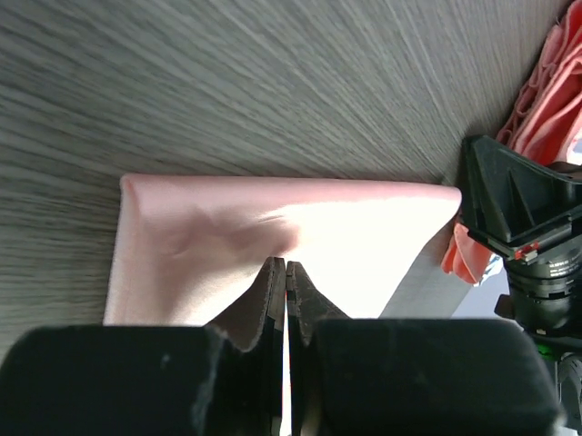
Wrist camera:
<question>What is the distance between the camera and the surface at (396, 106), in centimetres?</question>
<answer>17.2 cm</answer>
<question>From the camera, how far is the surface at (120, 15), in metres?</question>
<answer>0.074 m</answer>
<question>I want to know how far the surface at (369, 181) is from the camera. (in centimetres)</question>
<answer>18.8 cm</answer>
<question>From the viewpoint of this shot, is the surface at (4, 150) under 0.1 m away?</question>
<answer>yep</answer>
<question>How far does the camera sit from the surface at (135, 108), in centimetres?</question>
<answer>8.6 cm</answer>
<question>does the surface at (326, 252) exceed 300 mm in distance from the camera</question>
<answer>nope</answer>
